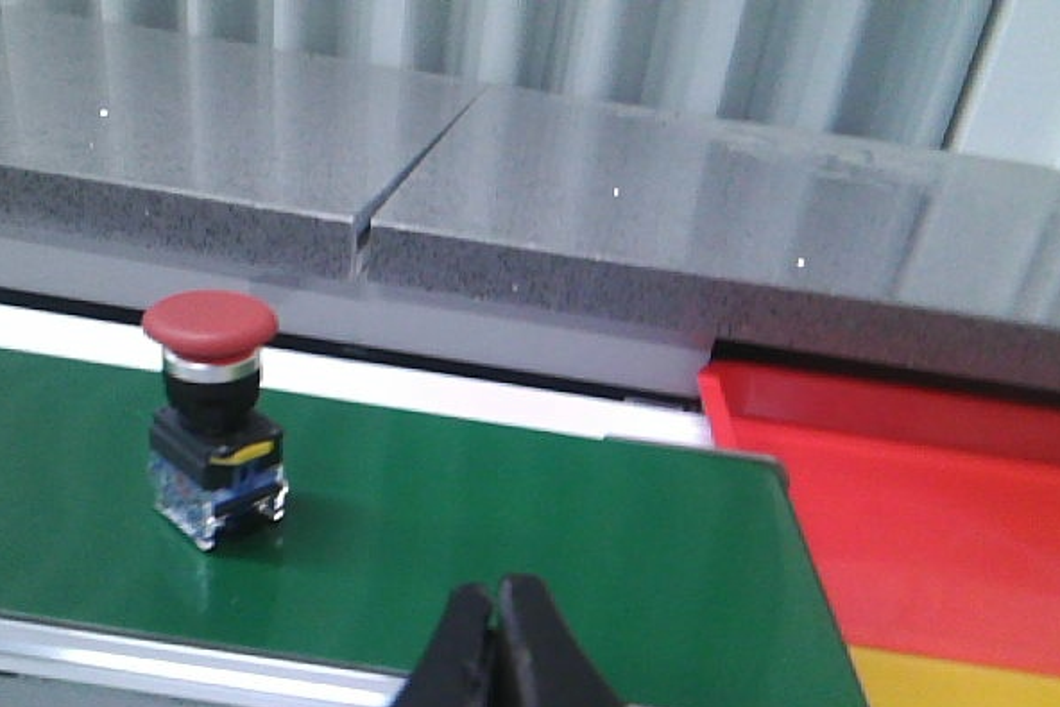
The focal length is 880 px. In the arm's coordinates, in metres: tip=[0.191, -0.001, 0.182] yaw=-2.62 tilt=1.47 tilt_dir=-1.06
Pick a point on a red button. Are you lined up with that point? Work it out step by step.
Red button: at (213, 326)
Going straight down, the gripper lands: below the image
Offset right in the image ≈ -0.084 m
Offset up in the image ≈ 0.150 m
Image right, in the arm's axes = (cos(yaw), sin(yaw)) = (cos(-2.62), sin(-2.62)) = (-0.867, -0.498)
Image up, in the arm's axes = (-sin(yaw), cos(yaw)) = (0.498, -0.867)
Move = offset right × image right + offset up × image up = -0.084 × (-0.867, -0.498) + 0.150 × (0.498, -0.867) = (0.148, -0.088) m
New position = tip + move = (0.191, -0.001) + (0.148, -0.088) = (0.339, -0.089) m
Distance to move = √(0.148² + (-0.088)²) = 0.172 m
Lined up (within 0.02 m)? 0.172 ≥ 0.02, so no
